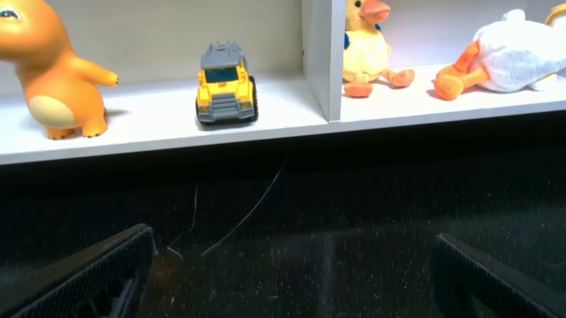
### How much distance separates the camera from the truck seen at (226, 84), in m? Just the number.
0.282

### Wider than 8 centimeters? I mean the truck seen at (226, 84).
No

